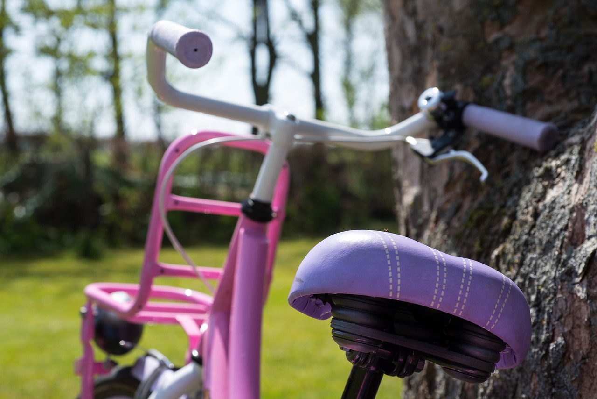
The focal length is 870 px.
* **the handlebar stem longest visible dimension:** 10.4 cm.
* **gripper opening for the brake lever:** 1.7 cm.
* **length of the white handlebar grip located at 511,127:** 11.2 cm.
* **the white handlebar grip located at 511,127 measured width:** 2.8 cm.
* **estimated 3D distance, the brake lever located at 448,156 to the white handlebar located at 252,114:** 22.9 cm.
